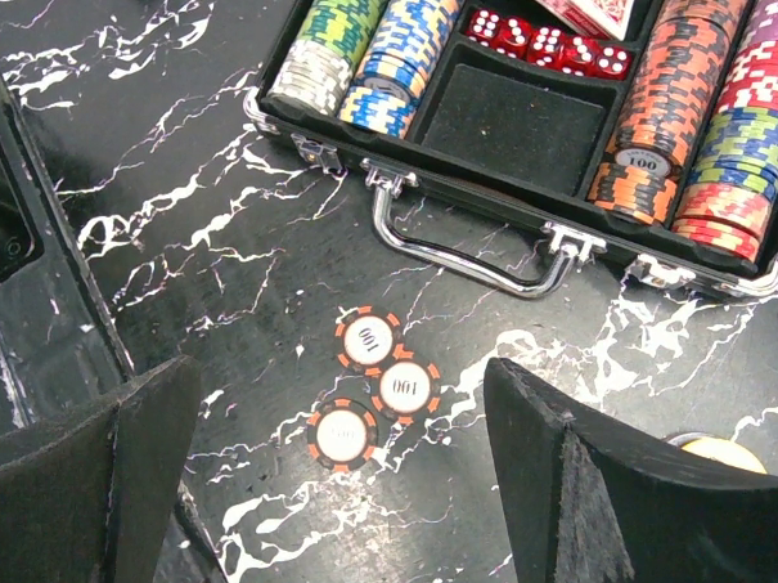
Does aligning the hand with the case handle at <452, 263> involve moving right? yes
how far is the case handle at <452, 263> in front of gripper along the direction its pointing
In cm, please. Only counting the approach direction, the case handle at <452, 263> is forward of the fingertip plane by 13.7 cm.
